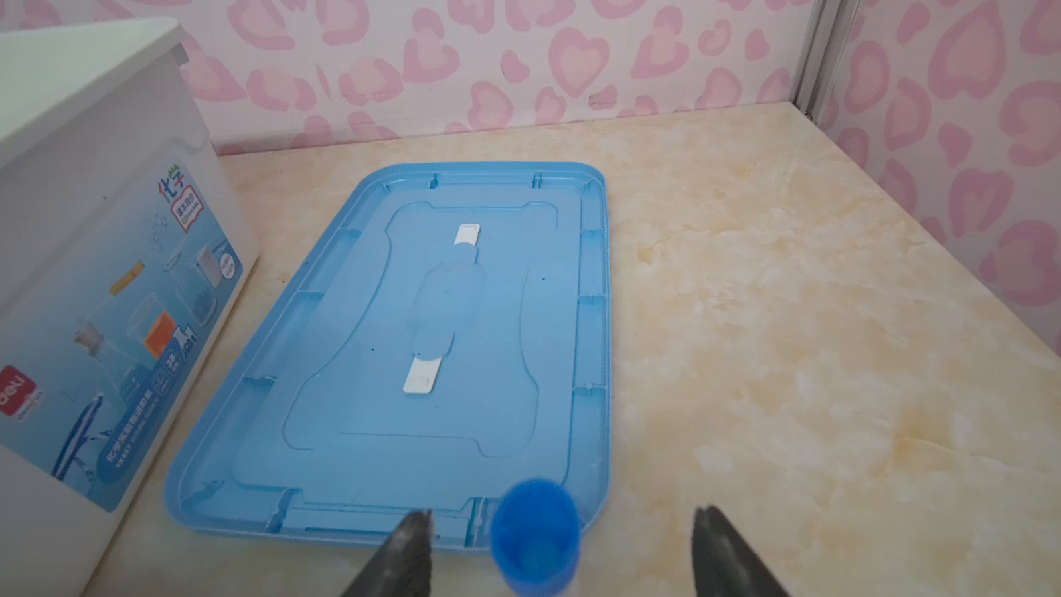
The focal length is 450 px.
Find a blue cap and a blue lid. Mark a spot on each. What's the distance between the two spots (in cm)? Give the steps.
Blue cap: pixel (534, 536), depth ~ 7.9 cm
Blue lid: pixel (415, 386), depth ~ 28.5 cm
Gap across the image ~ 9.0 cm
Depth gap = 28.5 - 7.9 = 20.6 cm
Distance = sqrt(gap across the image**2 + depth gap**2) = sqrt(9.0**2 + 20.6**2) = 22.5 cm
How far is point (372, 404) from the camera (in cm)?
28.1
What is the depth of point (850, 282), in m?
0.340
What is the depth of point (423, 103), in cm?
55.7
